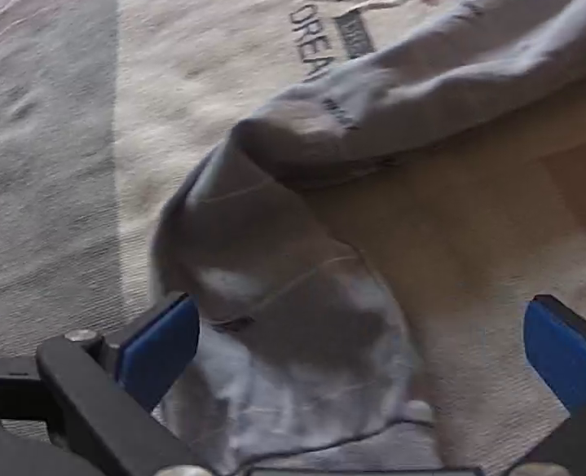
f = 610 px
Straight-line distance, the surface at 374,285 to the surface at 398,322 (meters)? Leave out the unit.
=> 0.015
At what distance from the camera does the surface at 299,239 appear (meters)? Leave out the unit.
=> 0.208
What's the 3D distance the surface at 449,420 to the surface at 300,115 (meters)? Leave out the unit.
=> 0.116
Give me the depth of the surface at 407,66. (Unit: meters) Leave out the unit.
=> 0.222
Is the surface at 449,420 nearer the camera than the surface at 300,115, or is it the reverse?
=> surface at 449,420
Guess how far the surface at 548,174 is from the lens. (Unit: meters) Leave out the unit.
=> 0.208
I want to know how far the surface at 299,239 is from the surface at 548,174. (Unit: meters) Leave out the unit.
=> 0.094
